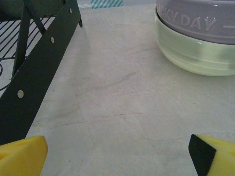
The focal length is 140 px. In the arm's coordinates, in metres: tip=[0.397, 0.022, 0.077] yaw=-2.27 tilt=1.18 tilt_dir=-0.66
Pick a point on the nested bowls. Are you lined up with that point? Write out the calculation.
Nested bowls: at (195, 37)
Where the gripper would land if lowered straight down: (124, 166)
Offset right in the picture ≈ 0.079 m
Offset up in the picture ≈ 0.095 m
Picture right, in the arm's axes = (cos(yaw), sin(yaw)) = (cos(-2.27), sin(-2.27)) = (-0.644, -0.765)
Picture up, in the arm's axes = (-sin(yaw), cos(yaw)) = (0.765, -0.644)
Move = offset right · picture right + offset up · picture up = 0.079 · (-0.644, -0.765) + 0.095 · (0.765, -0.644) = (0.022, -0.122) m
New position = tip + move = (0.397, 0.022) + (0.022, -0.122) = (0.419, -0.100) m
Distance to move = √(0.022² + (-0.122)²) = 0.124 m
Lined up (within 0.02 m)? 0.124 ≥ 0.02, so no
